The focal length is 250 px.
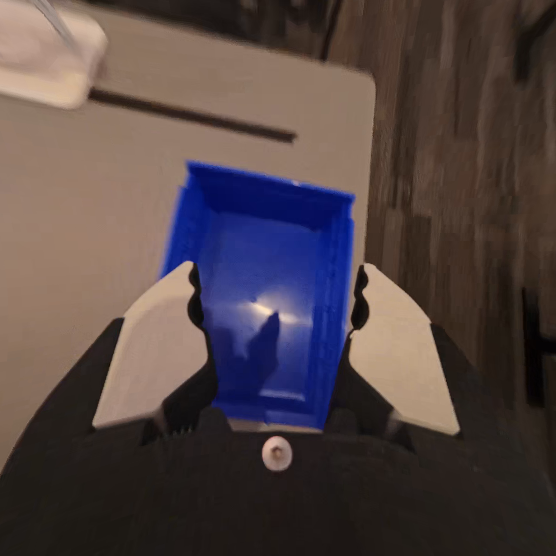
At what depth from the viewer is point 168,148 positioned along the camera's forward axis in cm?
40.9

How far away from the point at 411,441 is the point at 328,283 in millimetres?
295

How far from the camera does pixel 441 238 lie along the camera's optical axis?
1.286 meters

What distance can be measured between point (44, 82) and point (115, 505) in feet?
1.971

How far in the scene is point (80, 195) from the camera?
1.243 ft

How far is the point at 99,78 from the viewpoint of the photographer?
41.5 centimetres

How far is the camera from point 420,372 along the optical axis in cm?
7.0

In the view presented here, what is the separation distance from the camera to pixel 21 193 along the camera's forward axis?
0.369 metres

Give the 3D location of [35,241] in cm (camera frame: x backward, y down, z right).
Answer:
(-36.0, -5.2, -34.5)

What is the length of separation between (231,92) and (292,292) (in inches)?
14.29

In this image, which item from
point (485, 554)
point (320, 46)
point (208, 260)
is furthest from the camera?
point (320, 46)

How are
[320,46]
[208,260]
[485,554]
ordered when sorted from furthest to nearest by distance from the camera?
[320,46], [208,260], [485,554]

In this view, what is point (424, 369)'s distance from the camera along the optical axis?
7.1 centimetres

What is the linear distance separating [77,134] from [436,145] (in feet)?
5.344

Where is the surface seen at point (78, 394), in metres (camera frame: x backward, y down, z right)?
(-0.063, 0.029, -0.050)

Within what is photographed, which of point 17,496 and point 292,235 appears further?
point 292,235

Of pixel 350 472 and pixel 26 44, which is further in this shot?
pixel 26 44

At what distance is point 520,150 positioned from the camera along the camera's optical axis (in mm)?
1447

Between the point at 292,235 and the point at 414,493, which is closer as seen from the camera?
the point at 414,493

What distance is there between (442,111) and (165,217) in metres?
1.746

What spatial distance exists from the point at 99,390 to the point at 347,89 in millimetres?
585

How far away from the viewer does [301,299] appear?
38.7 centimetres

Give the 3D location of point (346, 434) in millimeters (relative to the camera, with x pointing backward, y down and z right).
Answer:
(-55, 34, 15)
